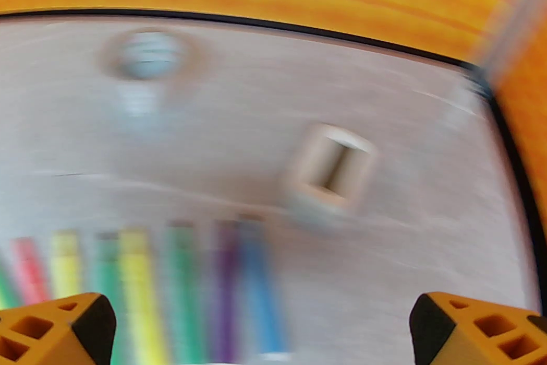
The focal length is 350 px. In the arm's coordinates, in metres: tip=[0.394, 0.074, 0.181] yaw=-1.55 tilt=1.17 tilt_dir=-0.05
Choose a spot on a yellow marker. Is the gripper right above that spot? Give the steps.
Yellow marker: at (138, 285)
Going straight down, the gripper lands at: (222, 347)
Error right in the image ≈ -0.064 m
Error up in the image ≈ 0.042 m
Image right, in the arm's axes = (cos(yaw), sin(yaw)) = (cos(-1.55), sin(-1.55)) = (0.021, -1.000)
Image up, in the arm's axes = (-sin(yaw), cos(yaw)) = (1.000, 0.021)
Move = error right * image right + error up * image up = -0.064 * (0.021, -1.000) + 0.042 * (1.000, 0.021) = (0.041, 0.065) m
Target = tip + move = (0.394, 0.074) + (0.041, 0.065) = (0.435, 0.139) m
Length of the move = sqrt(0.041^2 + 0.065^2) = 0.077 m
Lined up (within 0.02 m)? 0.077 >= 0.02, so no
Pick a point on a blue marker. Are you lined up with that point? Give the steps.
Blue marker: at (270, 333)
Going straight down, the gripper lands at: (222, 347)
Error right in the image ≈ 0.035 m
Error up in the image ≈ 0.011 m
Image right, in the arm's axes = (cos(yaw), sin(yaw)) = (cos(-1.55), sin(-1.55)) = (0.021, -1.000)
Image up, in the arm's axes = (-sin(yaw), cos(yaw)) = (1.000, 0.021)
Move = error right * image right + error up * image up = 0.035 * (0.021, -1.000) + 0.011 * (1.000, 0.021) = (0.012, -0.035) m
Target = tip + move = (0.394, 0.074) + (0.012, -0.035) = (0.406, 0.039) m
Length of the move = sqrt(0.012^2 + (-0.035)^2) = 0.037 m
Lined up (within 0.02 m)? 0.037 >= 0.02, so no
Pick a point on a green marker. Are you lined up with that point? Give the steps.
Green marker: at (187, 315)
Going straight down, the gripper lands at: (222, 347)
Error right in the image ≈ -0.027 m
Error up in the image ≈ 0.023 m
Image right, in the arm's axes = (cos(yaw), sin(yaw)) = (cos(-1.55), sin(-1.55)) = (0.021, -1.000)
Image up, in the arm's axes = (-sin(yaw), cos(yaw)) = (1.000, 0.021)
Move = error right * image right + error up * image up = -0.027 * (0.021, -1.000) + 0.023 * (1.000, 0.021) = (0.022, 0.027) m
Target = tip + move = (0.394, 0.074) + (0.022, 0.027) = (0.416, 0.101) m
Length of the move = sqrt(0.022^2 + 0.027^2) = 0.035 m
Lined up (within 0.02 m)? 0.035 >= 0.02, so no
